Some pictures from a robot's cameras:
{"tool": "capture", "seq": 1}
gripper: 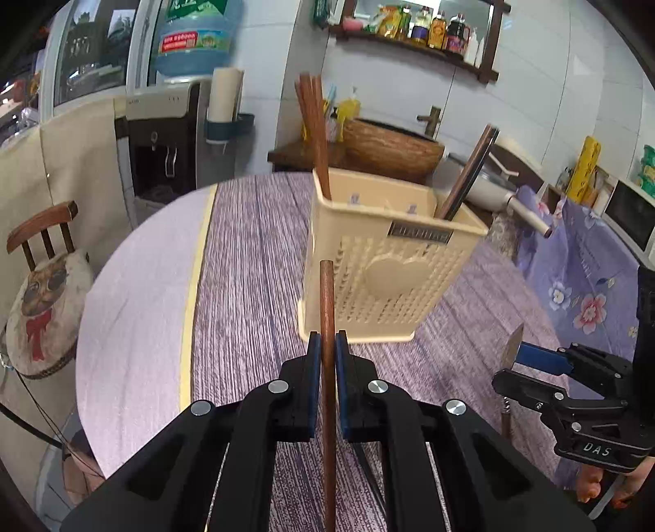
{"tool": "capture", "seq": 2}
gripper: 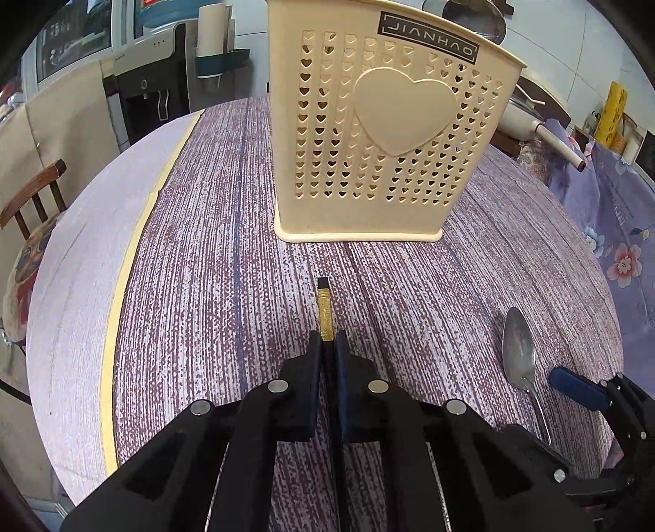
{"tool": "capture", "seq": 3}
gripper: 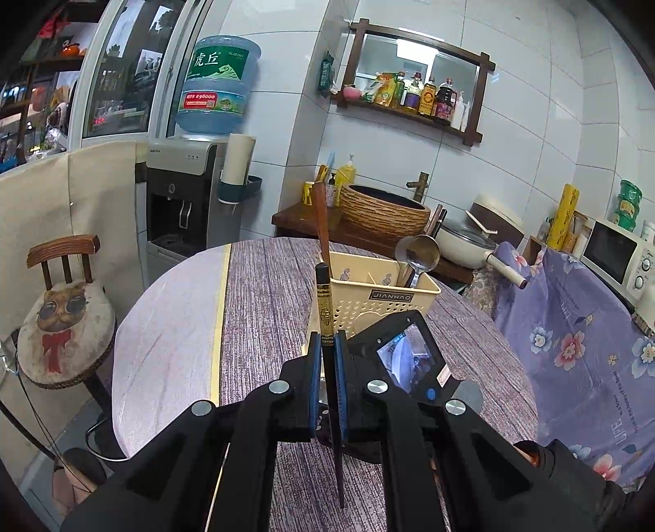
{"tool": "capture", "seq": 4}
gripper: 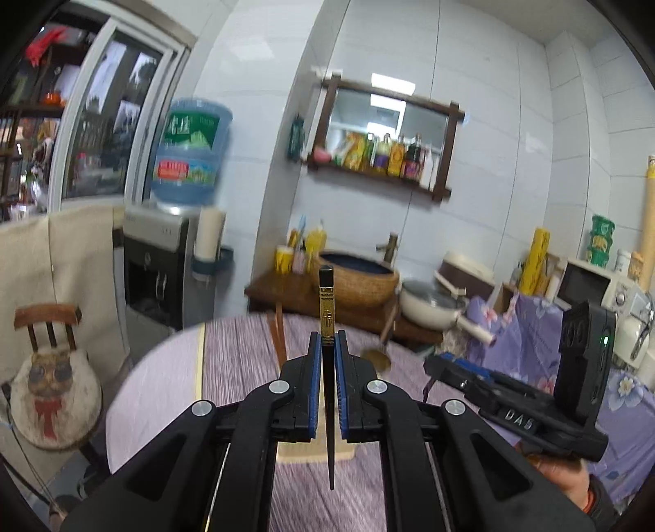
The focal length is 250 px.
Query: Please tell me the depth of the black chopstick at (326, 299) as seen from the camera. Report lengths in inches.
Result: 4.4
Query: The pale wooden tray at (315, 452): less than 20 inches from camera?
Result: yep
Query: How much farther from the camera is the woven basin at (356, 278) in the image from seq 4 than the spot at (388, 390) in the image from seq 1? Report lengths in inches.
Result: 31.8
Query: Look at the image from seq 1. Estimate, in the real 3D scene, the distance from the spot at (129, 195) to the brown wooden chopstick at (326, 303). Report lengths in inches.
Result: 38.5
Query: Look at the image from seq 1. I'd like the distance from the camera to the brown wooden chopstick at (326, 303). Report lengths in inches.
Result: 4.9
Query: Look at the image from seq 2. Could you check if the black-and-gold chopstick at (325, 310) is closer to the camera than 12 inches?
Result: yep
